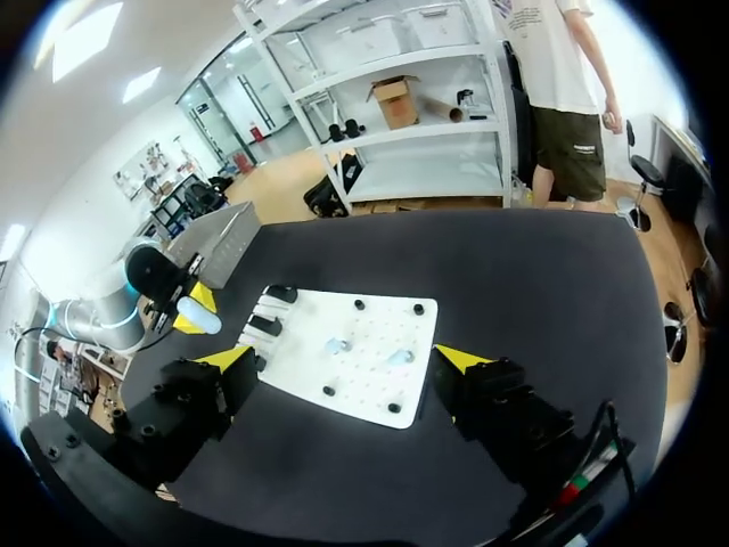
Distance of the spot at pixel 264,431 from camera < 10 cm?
Nope.
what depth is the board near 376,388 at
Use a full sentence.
The board near 376,388 lies at roughly 24.3 cm from the camera.
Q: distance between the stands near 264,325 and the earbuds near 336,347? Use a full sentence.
distance from the stands near 264,325 to the earbuds near 336,347 is roughly 13.0 cm
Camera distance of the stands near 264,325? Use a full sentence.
The camera sees the stands near 264,325 at a depth of 33.8 cm.
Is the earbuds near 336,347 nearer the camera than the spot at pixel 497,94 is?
Yep.
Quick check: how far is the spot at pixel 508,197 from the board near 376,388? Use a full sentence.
The segment joining the spot at pixel 508,197 and the board near 376,388 has a length of 141.6 cm.
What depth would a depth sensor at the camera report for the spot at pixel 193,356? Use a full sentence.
The z-distance from the camera to the spot at pixel 193,356 is 38.9 cm.
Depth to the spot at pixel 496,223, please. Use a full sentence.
The spot at pixel 496,223 appears at a camera distance of 32.7 cm.
